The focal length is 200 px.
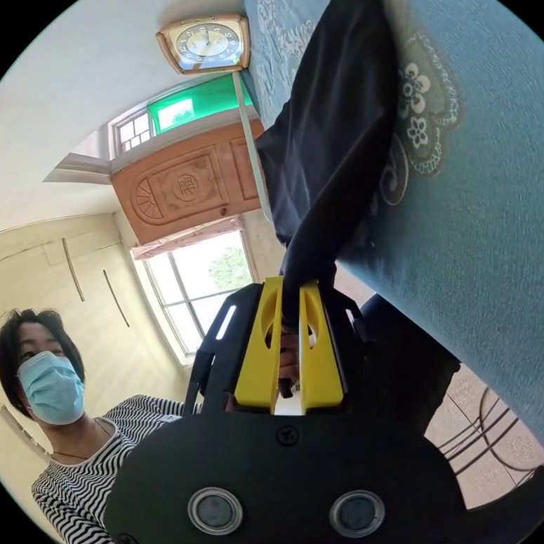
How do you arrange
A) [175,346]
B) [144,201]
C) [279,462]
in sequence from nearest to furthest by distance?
[279,462] < [144,201] < [175,346]

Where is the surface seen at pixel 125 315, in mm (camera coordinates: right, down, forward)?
(-2057, 561, 2284)

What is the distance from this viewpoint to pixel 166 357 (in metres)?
2.939

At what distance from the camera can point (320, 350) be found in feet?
0.240

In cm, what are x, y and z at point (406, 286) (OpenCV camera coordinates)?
(9.1, 0.9, 11.5)

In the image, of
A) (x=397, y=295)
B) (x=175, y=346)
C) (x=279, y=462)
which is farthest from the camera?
(x=175, y=346)

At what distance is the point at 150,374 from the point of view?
8.048 ft

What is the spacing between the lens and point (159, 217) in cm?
173.6

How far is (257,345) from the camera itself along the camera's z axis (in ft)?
0.251

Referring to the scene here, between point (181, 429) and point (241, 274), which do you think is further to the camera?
point (241, 274)

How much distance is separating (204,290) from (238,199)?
1.764 m

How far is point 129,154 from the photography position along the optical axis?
1390 mm

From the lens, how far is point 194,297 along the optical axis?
3.066m

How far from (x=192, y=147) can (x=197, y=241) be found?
1.271m

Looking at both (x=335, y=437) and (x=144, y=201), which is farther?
(x=144, y=201)

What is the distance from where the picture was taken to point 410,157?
0.087 m

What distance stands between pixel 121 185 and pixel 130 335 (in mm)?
1957

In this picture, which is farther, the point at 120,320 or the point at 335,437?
the point at 120,320

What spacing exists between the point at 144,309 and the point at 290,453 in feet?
11.099

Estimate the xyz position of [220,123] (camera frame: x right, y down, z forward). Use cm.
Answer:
(-44.9, -126.1, 138.7)

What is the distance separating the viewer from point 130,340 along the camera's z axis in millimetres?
2262

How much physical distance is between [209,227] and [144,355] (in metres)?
2.116

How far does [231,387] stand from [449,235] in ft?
0.386
